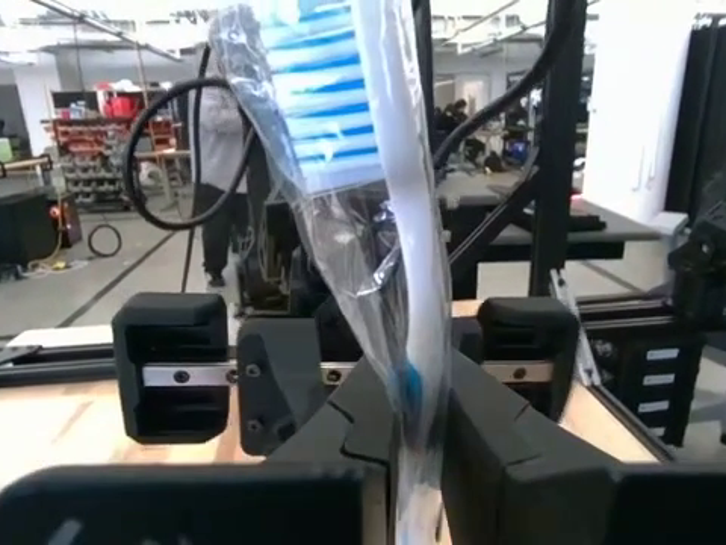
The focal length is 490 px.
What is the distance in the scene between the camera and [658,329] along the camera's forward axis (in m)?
0.655

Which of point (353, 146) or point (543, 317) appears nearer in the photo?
point (353, 146)

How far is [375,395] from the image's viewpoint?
78 millimetres

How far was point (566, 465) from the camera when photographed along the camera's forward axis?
0.188 feet

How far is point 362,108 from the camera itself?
0.082 meters

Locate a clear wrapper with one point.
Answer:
(335, 138)

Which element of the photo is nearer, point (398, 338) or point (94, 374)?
point (398, 338)

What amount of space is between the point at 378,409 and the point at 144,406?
0.178 m

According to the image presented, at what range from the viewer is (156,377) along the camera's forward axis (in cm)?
21.2

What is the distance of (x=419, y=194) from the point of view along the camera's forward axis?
0.266ft

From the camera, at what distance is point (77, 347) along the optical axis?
657 mm

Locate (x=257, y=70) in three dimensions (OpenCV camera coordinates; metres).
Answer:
(-0.018, -0.035, 0.085)

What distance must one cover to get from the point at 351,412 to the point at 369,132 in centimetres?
4.6

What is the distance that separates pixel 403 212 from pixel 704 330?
2.397 ft

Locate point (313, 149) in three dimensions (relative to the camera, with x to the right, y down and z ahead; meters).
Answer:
(-0.009, -0.021, 0.086)

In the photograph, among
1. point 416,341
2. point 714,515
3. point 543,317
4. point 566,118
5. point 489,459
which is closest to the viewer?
point 714,515

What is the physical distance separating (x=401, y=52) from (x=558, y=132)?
53.9cm

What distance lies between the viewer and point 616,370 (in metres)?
0.669
